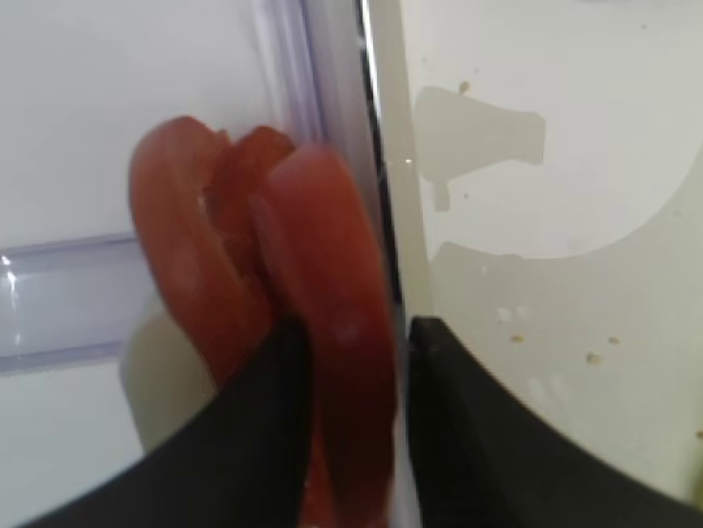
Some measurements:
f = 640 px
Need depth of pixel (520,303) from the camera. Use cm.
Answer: About 17.1 cm.
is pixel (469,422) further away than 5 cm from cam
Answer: yes
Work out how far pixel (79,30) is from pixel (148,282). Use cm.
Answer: Around 6.4 cm, point to point.
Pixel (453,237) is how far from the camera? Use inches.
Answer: The camera is 6.4 in from pixel (453,237).
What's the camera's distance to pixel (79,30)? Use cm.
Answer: Close to 14.2 cm.
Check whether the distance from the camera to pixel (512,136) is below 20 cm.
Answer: yes
